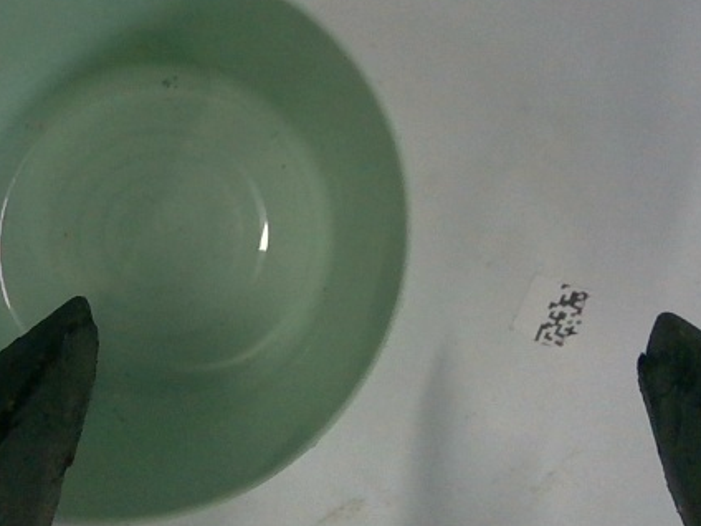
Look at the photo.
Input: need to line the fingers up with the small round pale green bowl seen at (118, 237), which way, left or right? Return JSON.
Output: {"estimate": "left"}
